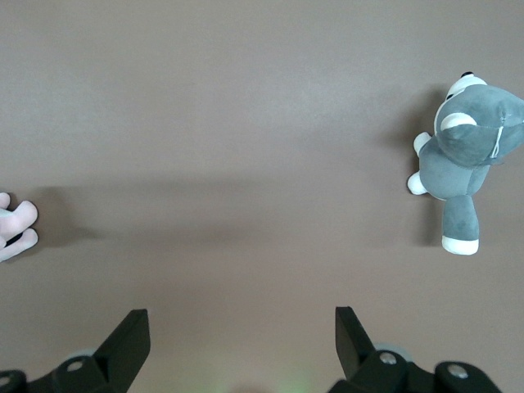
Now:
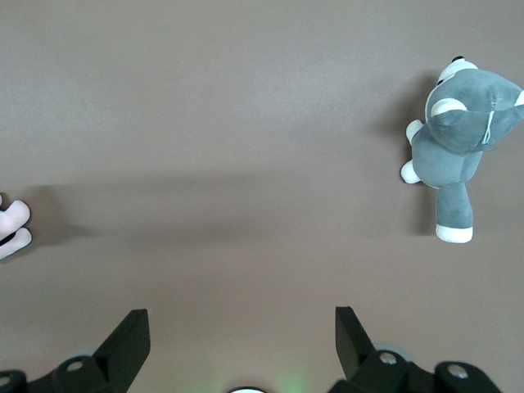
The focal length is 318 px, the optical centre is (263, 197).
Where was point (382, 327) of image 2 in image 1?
[385, 336]
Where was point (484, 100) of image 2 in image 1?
[493, 115]
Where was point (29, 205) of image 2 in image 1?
[36, 206]
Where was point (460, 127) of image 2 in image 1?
[469, 141]
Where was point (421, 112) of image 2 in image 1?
[429, 125]
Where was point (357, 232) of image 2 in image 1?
[363, 242]
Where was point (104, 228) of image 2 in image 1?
[111, 231]
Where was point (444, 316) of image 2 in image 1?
[447, 327]
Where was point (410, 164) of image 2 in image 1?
[417, 175]
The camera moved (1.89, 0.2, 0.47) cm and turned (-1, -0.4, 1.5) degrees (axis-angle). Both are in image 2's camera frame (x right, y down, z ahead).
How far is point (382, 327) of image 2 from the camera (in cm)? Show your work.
Match in image 1: (385, 336)
Lens distortion: small
With the camera's turn undone = (385, 336) rotated by (1, 0.4, -1.5) degrees = (390, 327)
Disparity in x = 390 - 382 = 8 px, too small to triangulate
Depth by eye ≈ 64.8 cm
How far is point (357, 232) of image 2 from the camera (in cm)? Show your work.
Match in image 1: (363, 242)
Lens distortion: small
With the camera's turn undone = (363, 242) rotated by (1, 0.4, -1.5) degrees = (366, 234)
Disparity in x = 366 - 357 = 9 px, too small to triangulate
Depth by eye ≈ 60.7 cm
